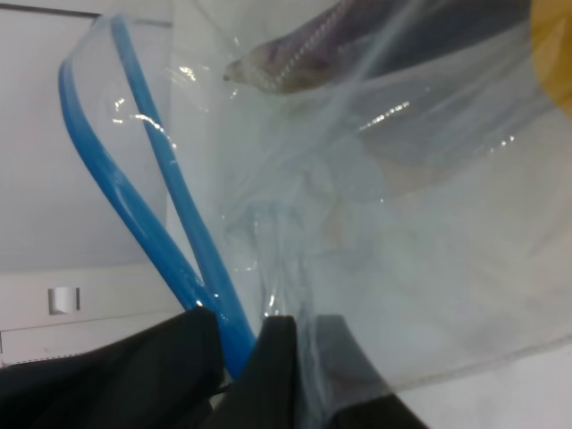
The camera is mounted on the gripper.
Operator: Depth estimate for the spot at pixel (x=464, y=316), please. (in metres)
Robot: Roughly 0.25 metres
Operator: Let me know the depth of the spot at pixel (x=73, y=341). (in metres)
Robot: Roughly 1.34 metres
Operator: From the camera's point of view, is the spot at pixel (x=62, y=349) more than 0.66 metres away?
Robot: Yes
Operator: How much distance separates the camera from the spot at pixel (x=53, y=321) (metres)?
Robot: Roughly 1.32 metres
Operator: What distance is the spot at pixel (x=88, y=294) from the camera at (metres)?
Robot: Roughly 1.34 metres
Operator: camera to the spot at pixel (x=485, y=318) longer than camera to the spot at pixel (x=117, y=381)?
Robot: Yes
Operator: Quick check: how far is the spot at pixel (x=53, y=321) from the spot at pixel (x=88, y=294) (metres)?
Robot: Roughly 0.10 metres
